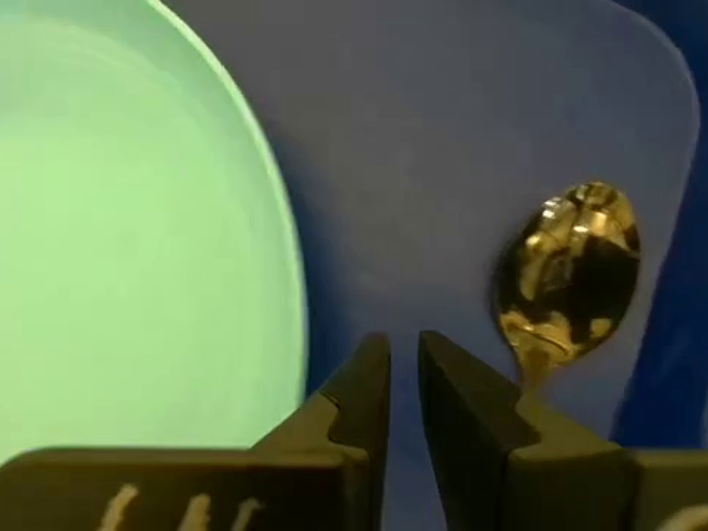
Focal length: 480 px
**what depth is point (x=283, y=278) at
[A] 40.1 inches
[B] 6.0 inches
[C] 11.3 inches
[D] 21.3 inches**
B

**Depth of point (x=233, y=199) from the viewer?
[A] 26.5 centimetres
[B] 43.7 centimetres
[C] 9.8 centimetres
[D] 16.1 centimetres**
D

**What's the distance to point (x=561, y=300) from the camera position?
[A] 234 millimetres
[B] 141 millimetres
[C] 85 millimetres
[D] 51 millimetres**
B

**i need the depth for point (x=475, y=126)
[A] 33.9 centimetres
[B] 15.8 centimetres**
B

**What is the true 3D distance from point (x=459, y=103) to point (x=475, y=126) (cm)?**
0.9 centimetres

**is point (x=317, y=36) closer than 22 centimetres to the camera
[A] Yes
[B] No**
A

